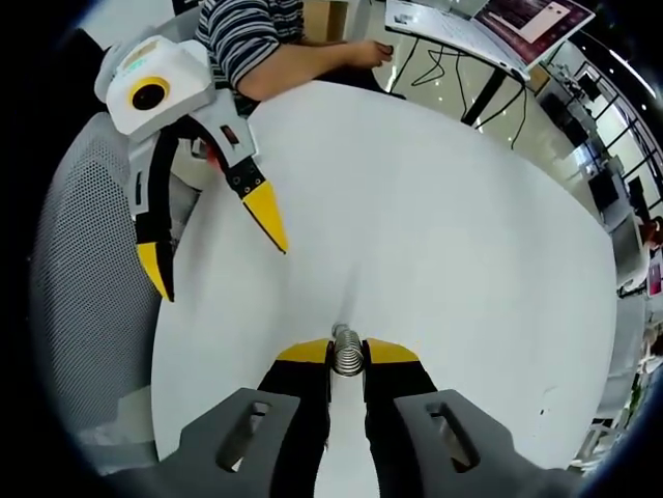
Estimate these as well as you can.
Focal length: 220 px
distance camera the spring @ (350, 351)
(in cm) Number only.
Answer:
10.2
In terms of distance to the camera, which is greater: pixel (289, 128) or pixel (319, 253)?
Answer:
pixel (289, 128)
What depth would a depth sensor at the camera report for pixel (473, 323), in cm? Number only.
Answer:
20.4
